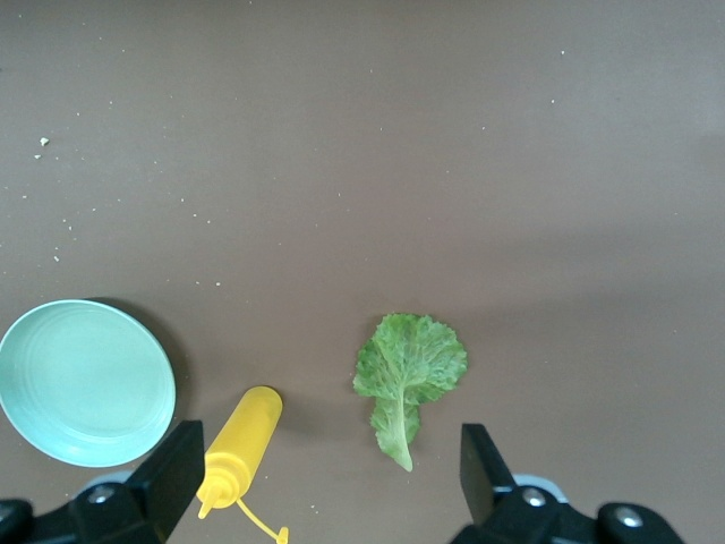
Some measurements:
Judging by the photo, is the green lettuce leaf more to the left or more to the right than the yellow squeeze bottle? right
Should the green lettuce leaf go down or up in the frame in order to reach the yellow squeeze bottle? down
